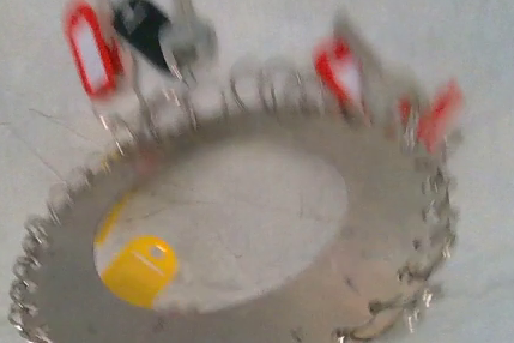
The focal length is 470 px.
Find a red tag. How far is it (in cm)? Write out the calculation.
Position in the image: (96, 59)
Opposite edges: (76, 0), (109, 93)
Size in pixels = √((109 − 76)² + (93 − 0)²) = 99 px
Real size ≈ 5.1 cm
Distance = focal length × real size / size in pixels = 470 × 5.1 / 99 = 24.2 cm
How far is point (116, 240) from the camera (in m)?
0.23
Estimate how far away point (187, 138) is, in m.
0.22
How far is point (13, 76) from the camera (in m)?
0.25
